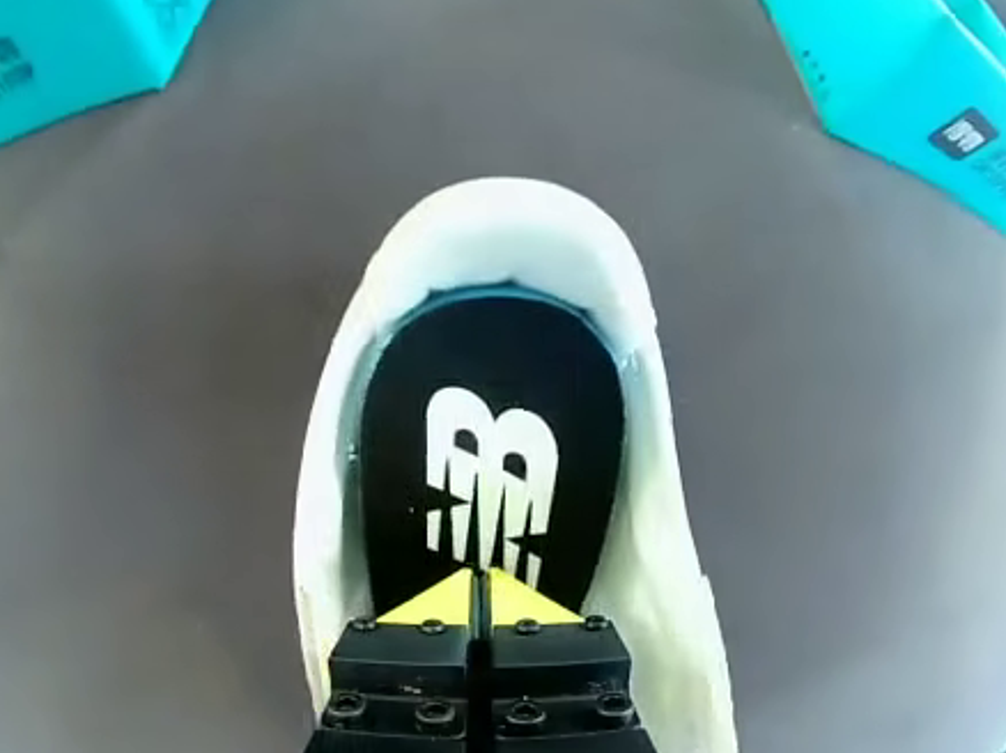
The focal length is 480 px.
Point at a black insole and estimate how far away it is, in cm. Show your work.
Pixel: (492, 402)
Edges: (359, 448), (621, 448)
Size in pixels = 621 - 359 = 262 px
Real size: about 5.5 cm
Depth = focal length * real size / size in pixels = 480 * 5.5 / 262 = 10.1 cm
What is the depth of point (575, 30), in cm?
21.7
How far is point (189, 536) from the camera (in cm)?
16.9
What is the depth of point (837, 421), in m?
0.20
